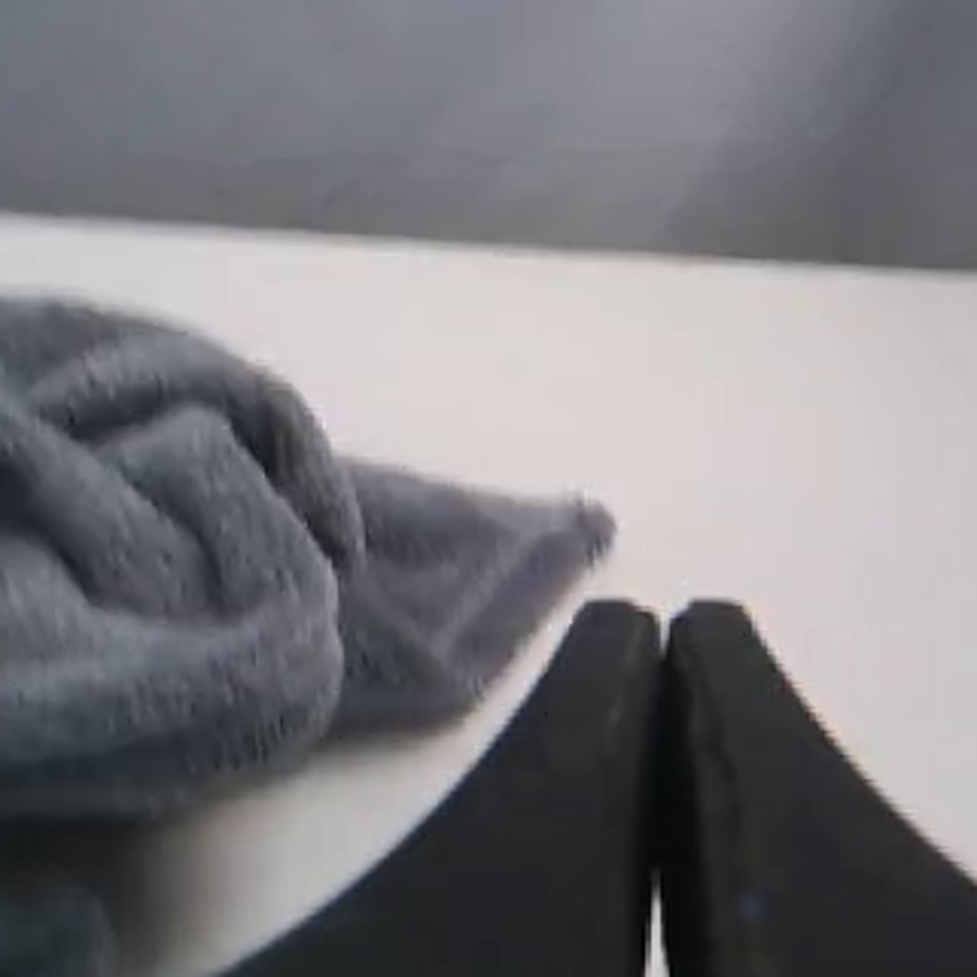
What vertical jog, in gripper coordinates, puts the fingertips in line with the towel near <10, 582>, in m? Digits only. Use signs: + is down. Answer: 0.087
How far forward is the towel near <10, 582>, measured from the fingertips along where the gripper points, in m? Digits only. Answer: 0.196
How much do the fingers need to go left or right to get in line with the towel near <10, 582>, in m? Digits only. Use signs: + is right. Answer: -0.138
